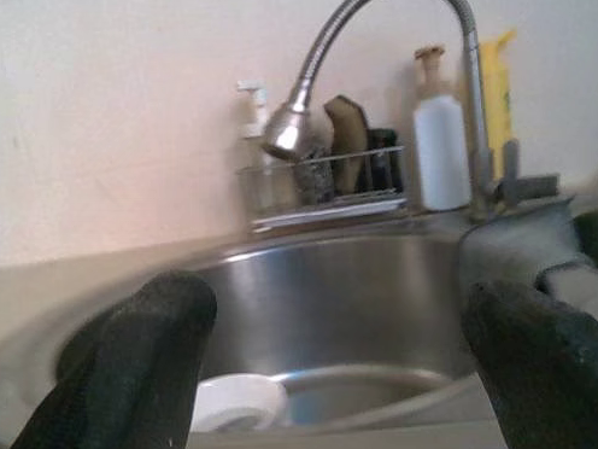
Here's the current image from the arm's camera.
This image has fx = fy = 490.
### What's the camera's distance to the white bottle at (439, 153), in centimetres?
58.0cm

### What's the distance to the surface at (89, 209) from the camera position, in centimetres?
70.3cm

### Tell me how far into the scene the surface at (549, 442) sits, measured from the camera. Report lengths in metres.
0.070m

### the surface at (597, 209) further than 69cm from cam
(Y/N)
N

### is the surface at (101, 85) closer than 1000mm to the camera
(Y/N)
Y

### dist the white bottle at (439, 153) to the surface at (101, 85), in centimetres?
45.1cm

